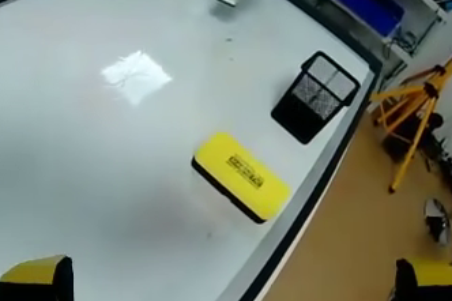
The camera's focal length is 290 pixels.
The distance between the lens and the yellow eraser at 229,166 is 31 cm.
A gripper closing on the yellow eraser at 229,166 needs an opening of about 5 cm.
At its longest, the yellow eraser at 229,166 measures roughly 11 cm.
